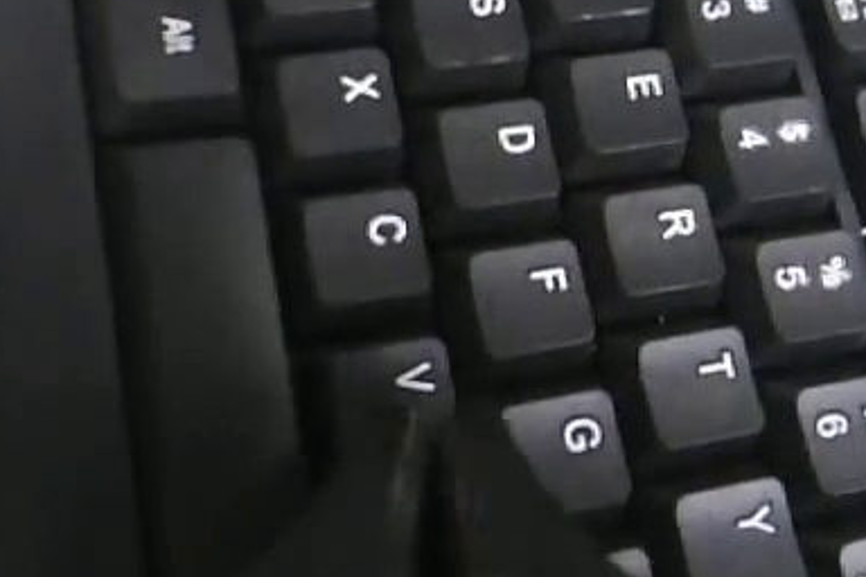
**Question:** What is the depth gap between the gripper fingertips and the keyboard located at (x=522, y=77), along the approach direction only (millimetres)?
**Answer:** 44 mm

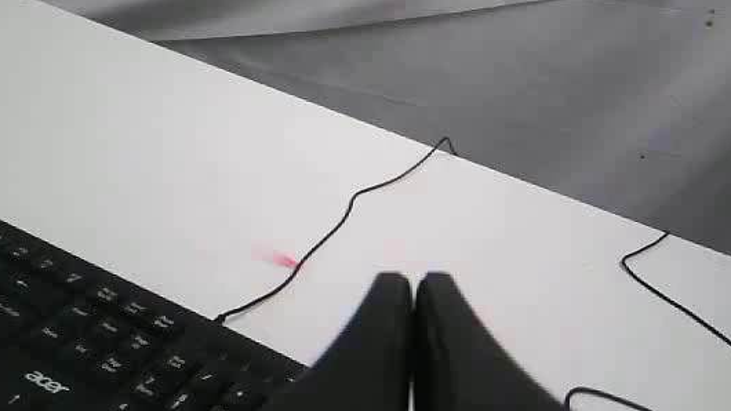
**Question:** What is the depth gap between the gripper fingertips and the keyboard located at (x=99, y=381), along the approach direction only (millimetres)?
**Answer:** 170 mm

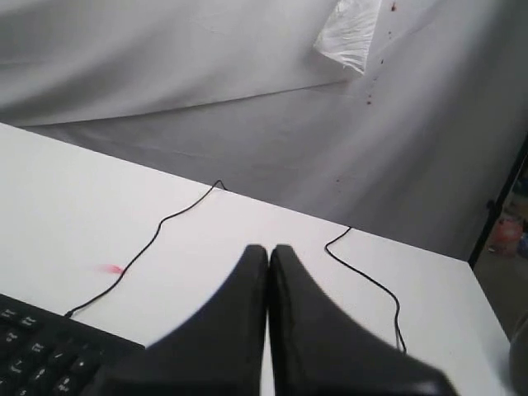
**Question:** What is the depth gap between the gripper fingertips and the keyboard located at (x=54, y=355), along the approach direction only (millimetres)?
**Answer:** 147 mm

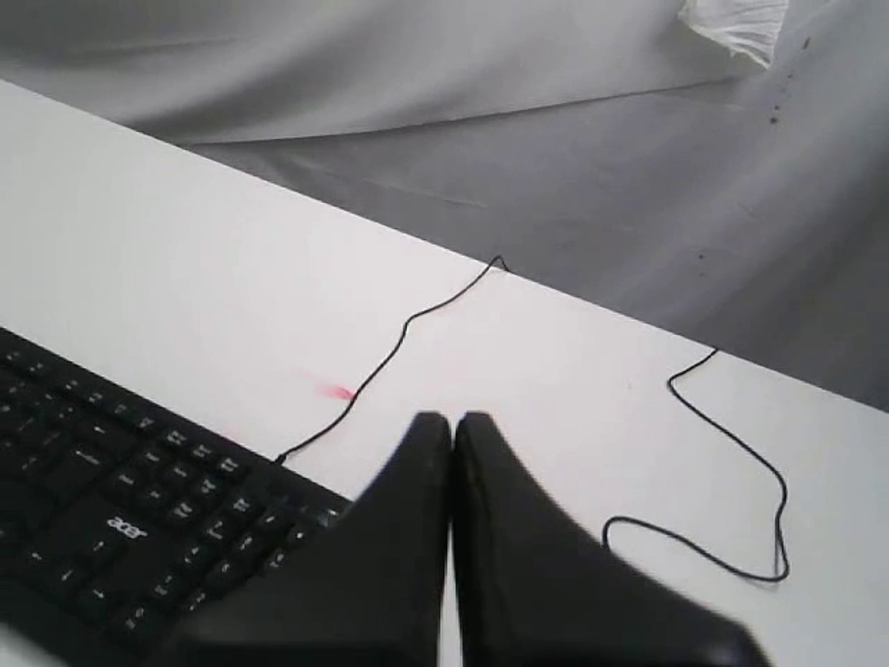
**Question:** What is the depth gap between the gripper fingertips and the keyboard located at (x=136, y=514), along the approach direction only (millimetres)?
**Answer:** 205 mm

